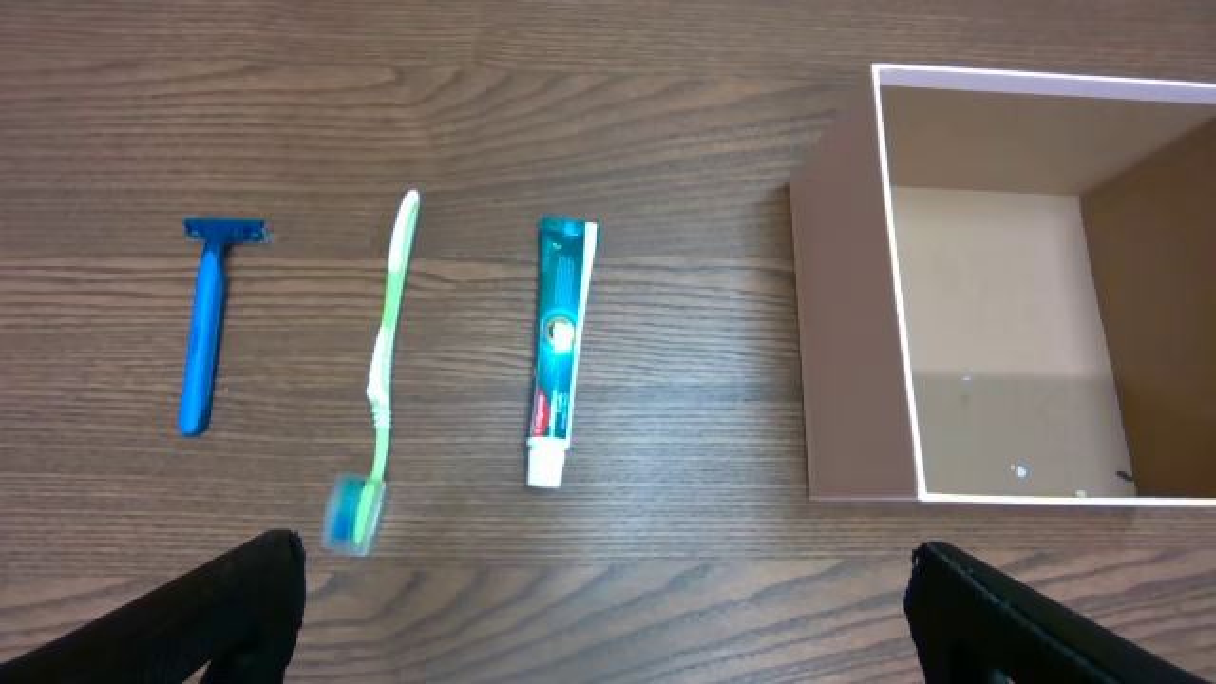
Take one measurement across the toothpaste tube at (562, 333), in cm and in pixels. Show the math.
True span ~ 14.5 cm
Opposite edges: (553, 488), (569, 218)
Span in the image = sqrt((569 - 553)**2 + (488 - 218)**2) = 270 px
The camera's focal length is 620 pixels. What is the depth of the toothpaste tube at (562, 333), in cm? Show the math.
Distance from the camera = focal length * true span / span in the image = 620 * 14.5 / 270 = 33.3 cm
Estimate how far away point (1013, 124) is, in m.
0.30
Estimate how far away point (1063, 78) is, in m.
0.28
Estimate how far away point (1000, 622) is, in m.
0.07
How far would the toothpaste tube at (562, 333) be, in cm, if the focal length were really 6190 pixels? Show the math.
Distance from the camera = focal length * true span / span in the image = 6190 * 14.5 / 270 = 332.4 cm
